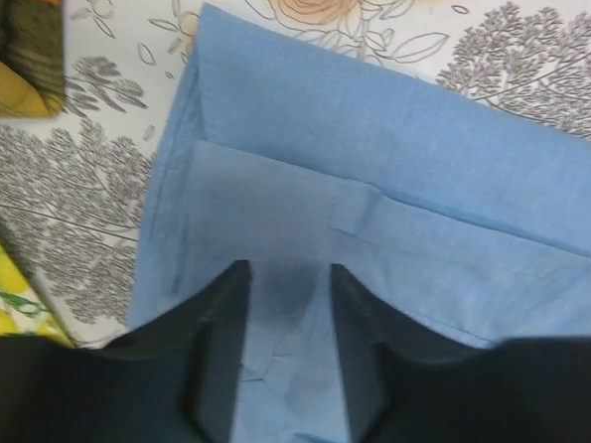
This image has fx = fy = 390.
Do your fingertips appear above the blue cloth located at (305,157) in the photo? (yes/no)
No
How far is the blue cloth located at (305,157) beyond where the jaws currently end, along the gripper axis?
3 centimetres
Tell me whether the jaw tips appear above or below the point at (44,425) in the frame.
Above
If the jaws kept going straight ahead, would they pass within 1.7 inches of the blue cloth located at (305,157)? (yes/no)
Yes
